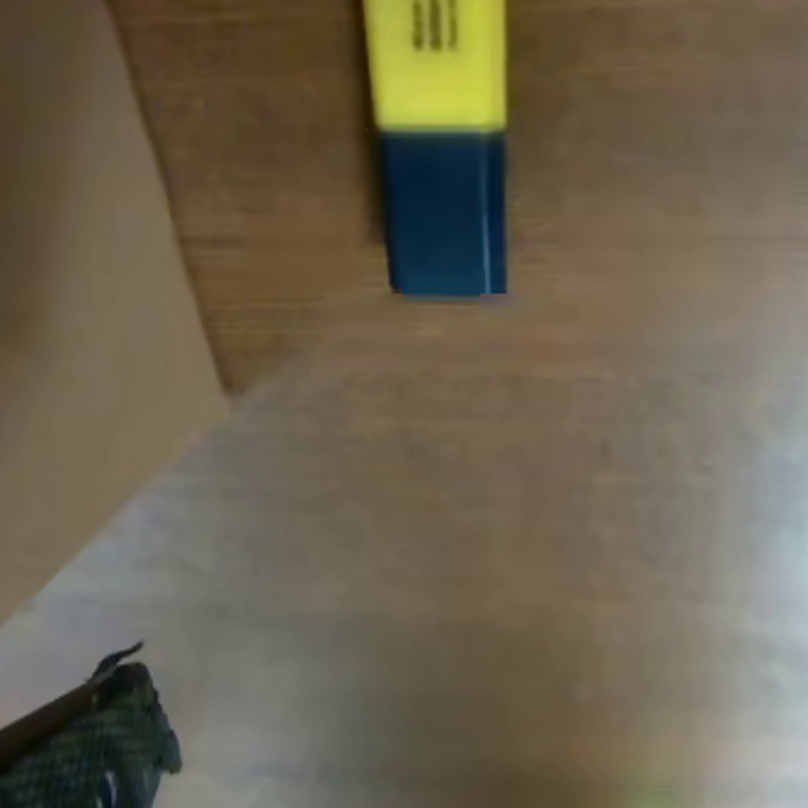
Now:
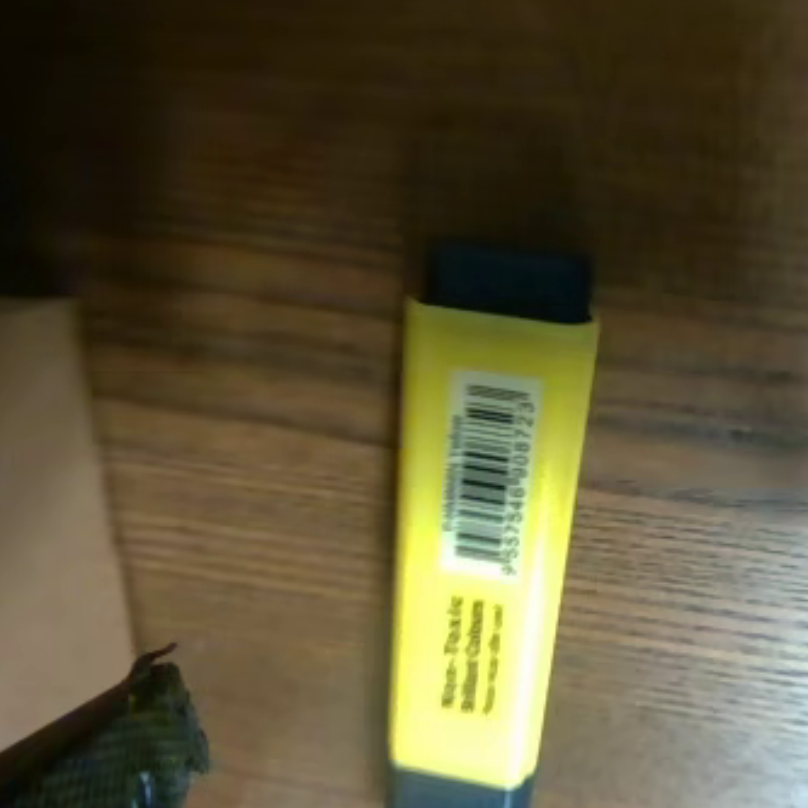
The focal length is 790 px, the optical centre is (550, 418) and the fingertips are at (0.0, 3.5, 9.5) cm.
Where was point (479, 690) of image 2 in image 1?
[443, 23]
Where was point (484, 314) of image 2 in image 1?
out of view
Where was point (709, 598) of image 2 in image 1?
out of view
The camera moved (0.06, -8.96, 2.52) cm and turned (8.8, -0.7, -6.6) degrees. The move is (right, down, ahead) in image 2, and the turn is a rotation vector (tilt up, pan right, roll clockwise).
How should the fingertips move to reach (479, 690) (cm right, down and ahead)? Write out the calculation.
In image 1: (443, 23)
Lens distortion: small
With the camera's turn undone = (443, 23) rotated by (-8.8, 0.7, 6.6) degrees = (496, 157)
Disparity in y = 157 - 690 = -533 px
Pixels from centre = 157 - 418 = -261 px
Depth = (focal length * move down - pixels from centre * move ahead) / disparity = (790 * (-8.96) - (-261) * 2.52) / (-533) = (-7078.4 - (-657.72)) / (-533) = -6420.68 / (-533) = 12.0 cm
Right of the camera = (x - centre x) * depth / focal length = (479 - 550) * 12.0 / 790 = -1.1 cm
Down from the camera = (y - centre y) * depth / focal length = (690 - 418) * 12.0 / 790 = 4.1 cm
From the fingertips = (right, down, depth) - fingertips = (-1.1, 4.1, 12.0) - (0.0, 3.5, 9.5) = (-1.1, 0.6, 2.5) cm
Between the fingers? no
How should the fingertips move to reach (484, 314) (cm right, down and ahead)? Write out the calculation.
In image 1: out of view, so can't triangulate
Estimated depth: about 10.2 cm
Right of the camera = (x - centre x) * depth / focal length = (484 - 550) * 10.2 / 790 = -0.9 cm
Down from the camera = (y - centre y) * depth / focal length = (314 - 418) * 10.2 / 790 = -1.3 cm
From the fingertips = (right, down, depth) - fingertips = (-0.9, -1.3, 10.2) - (0.0, 3.5, 9.5) = (-0.9, -4.8, 0.7) cm
Between the fingers? no
